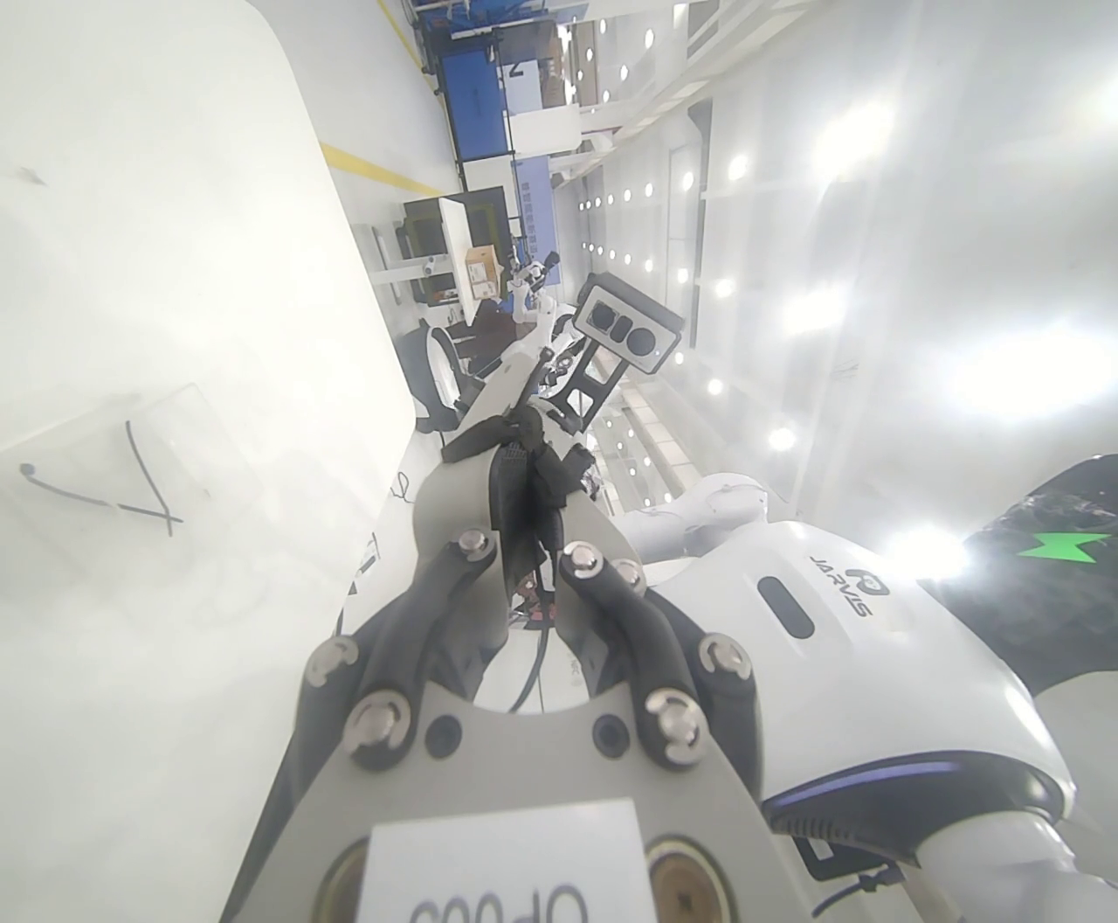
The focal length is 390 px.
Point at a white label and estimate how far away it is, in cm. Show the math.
Location: (501, 862)
Opposite edges: (365, 860), (645, 860)
Size in the image = 645 − 365 = 280 px
Physical size ≈ 3.4 cm
Distance = focal length × physical size / size in the image = 390 × 3.4 / 280 = 4.7 cm
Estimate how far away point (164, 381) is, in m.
0.288
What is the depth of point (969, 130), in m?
2.732
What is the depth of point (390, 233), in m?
2.756
